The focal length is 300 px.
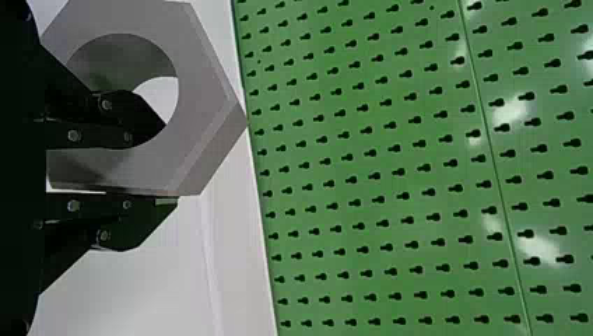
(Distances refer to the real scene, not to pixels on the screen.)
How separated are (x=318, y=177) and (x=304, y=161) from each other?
0.157 ft

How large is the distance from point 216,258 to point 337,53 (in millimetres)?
497

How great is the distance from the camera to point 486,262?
55.3cm

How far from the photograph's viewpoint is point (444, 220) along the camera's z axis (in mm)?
581

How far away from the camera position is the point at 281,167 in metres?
0.701

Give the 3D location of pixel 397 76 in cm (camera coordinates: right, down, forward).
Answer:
(20.8, -19.7, 62.8)

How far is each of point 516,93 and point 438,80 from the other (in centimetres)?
13.9

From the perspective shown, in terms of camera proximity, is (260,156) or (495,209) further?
(260,156)

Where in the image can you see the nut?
(203, 105)

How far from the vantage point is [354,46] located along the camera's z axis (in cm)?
66.3

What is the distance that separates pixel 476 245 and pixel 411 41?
425 millimetres

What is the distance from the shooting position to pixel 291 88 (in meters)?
0.705

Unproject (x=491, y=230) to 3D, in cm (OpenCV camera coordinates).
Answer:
(35.8, 11.0, 55.4)

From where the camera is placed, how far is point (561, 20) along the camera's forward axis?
0.540 m

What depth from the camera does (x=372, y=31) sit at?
65.1 centimetres

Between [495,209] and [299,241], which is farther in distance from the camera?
[299,241]

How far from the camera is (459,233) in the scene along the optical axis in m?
0.571
